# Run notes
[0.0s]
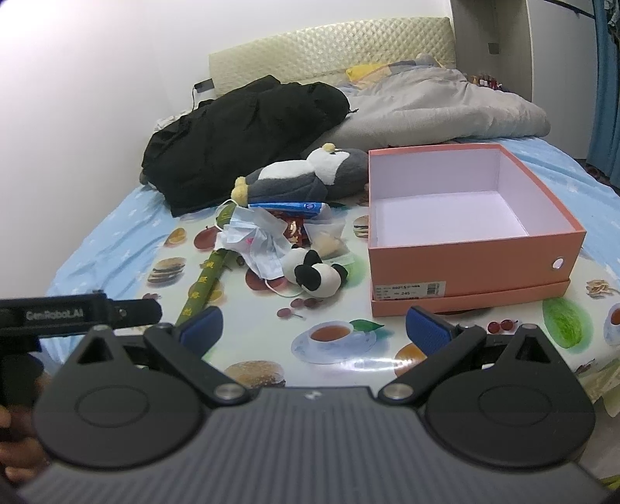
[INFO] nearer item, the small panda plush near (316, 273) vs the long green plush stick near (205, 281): The small panda plush
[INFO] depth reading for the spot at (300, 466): 37 mm
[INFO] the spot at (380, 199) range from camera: 639 mm
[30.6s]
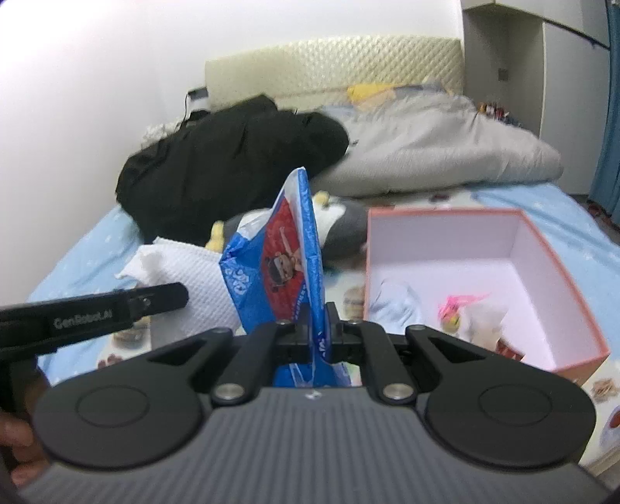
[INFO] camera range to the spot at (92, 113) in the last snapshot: 1184 mm
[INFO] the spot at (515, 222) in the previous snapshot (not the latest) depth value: 470 mm
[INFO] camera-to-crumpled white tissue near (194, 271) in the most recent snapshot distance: 203 mm
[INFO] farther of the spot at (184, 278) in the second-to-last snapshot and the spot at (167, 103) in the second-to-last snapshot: The spot at (167, 103) in the second-to-last snapshot
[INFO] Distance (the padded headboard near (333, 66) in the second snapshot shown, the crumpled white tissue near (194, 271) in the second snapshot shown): 1895 mm
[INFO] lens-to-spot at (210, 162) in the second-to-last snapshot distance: 748 mm
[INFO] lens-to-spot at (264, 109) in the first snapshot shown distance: 765 mm
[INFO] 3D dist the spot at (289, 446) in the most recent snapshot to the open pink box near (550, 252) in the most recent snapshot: 475 mm
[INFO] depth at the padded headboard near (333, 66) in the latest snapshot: 1668 mm
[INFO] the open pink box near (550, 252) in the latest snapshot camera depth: 337 mm
